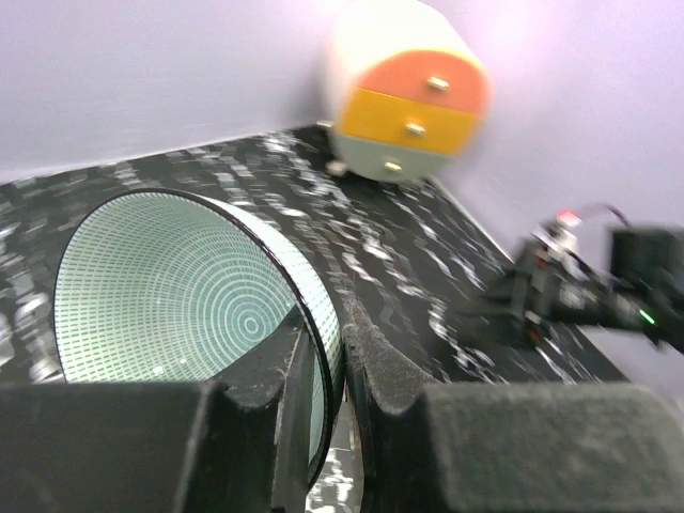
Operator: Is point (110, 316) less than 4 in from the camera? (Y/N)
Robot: N.
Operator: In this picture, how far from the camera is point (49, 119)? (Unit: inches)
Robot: 19.3 in.
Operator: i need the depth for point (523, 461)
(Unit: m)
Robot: 0.030 m.
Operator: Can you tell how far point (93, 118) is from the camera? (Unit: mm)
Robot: 521 mm.
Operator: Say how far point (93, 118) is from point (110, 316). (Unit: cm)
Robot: 47.0 cm.
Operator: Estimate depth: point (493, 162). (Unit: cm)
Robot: 77.4 cm.
